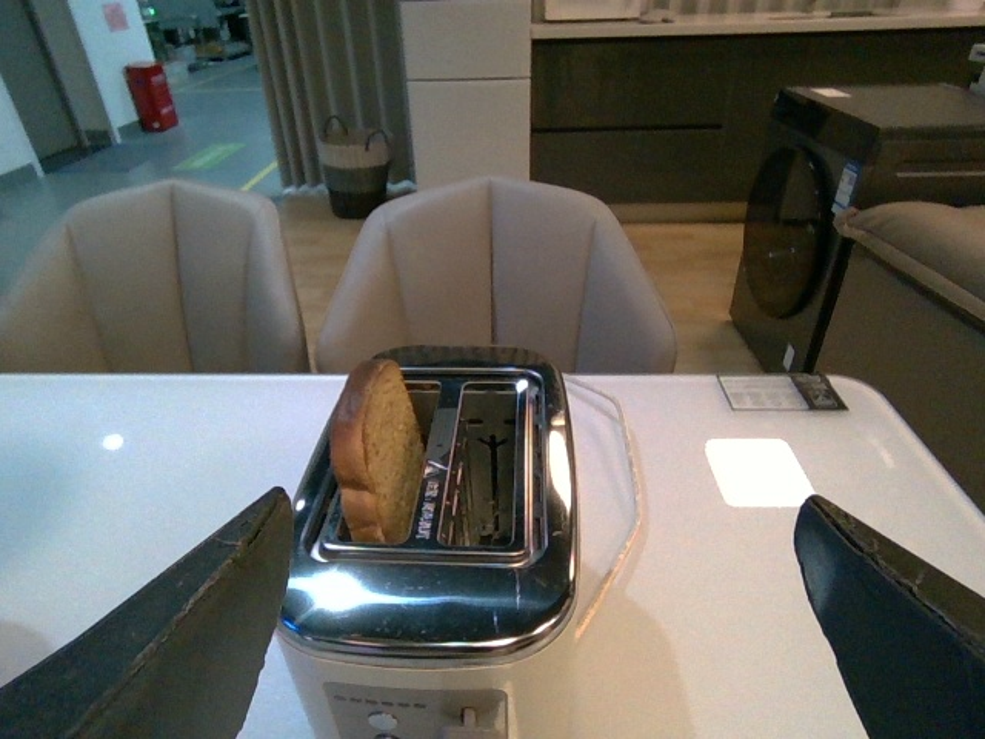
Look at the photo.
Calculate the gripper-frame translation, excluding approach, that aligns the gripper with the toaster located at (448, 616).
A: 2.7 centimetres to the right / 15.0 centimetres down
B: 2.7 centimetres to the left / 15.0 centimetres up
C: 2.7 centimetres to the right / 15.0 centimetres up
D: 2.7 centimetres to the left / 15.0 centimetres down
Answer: D: 2.7 centimetres to the left / 15.0 centimetres down
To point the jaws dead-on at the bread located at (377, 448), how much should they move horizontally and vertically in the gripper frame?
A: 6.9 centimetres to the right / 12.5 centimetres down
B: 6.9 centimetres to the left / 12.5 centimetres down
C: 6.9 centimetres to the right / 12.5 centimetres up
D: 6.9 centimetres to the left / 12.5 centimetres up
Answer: B: 6.9 centimetres to the left / 12.5 centimetres down
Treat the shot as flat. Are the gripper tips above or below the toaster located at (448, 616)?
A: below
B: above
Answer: B: above
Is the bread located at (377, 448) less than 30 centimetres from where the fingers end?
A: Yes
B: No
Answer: A: Yes
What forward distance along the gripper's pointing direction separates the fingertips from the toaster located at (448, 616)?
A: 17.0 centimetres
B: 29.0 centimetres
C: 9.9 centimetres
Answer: C: 9.9 centimetres
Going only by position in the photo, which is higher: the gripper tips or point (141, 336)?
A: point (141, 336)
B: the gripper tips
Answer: A: point (141, 336)
